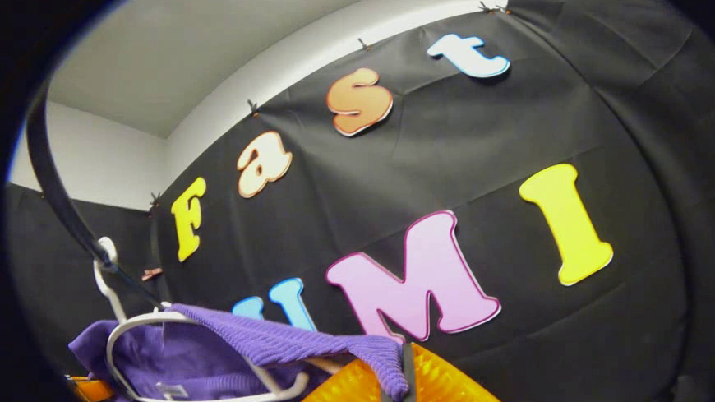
(1) Pixel [543, 173] closer than pixel [249, 239]? (Y/N)
Solution: Y
(2) Find out if pixel [422, 136] is farther than 50 cm from the camera
(Y/N)
Solution: Y
(3) How much is the distance from pixel [458, 100] to pixel [534, 276]? Roughly is fine.
Solution: 54 cm
(4) Along the viewing direction, how far away is pixel [534, 269]? Roughly is fine.
Solution: 43 cm
(5) Depth estimate for pixel [468, 311], please. Roughly is fine.
Solution: 45 cm
